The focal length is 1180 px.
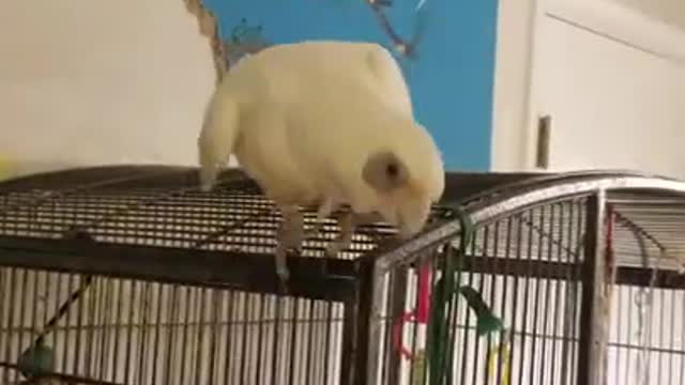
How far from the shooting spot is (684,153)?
2.68m

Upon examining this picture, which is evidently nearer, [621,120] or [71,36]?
[71,36]

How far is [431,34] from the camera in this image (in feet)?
6.07

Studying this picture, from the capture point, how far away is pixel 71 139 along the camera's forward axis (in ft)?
4.29

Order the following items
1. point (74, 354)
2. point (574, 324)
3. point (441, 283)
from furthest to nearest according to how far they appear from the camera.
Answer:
point (74, 354)
point (574, 324)
point (441, 283)

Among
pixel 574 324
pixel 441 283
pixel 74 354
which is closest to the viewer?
pixel 441 283

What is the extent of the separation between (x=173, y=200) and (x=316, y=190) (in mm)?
376

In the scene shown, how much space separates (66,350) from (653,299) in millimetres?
1173

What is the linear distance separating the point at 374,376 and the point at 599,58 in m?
1.71

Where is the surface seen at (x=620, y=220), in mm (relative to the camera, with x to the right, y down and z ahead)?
(324, 33, 1376)

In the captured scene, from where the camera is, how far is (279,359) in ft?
4.67

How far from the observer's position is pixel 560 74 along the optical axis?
2193 millimetres

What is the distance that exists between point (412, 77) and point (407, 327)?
644 mm

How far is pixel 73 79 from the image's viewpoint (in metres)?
1.31

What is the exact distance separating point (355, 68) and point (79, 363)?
59 cm

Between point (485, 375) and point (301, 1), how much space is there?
2.44 ft

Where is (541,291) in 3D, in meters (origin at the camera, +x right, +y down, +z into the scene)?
(0.21, 0.10, 1.25)

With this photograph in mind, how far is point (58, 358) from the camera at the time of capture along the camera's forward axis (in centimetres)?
123

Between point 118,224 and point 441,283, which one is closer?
point 441,283

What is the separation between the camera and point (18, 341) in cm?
124

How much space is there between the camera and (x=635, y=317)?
223 cm

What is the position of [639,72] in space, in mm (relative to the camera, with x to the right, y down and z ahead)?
(623, -253, 2475)

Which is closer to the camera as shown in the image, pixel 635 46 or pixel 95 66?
pixel 95 66
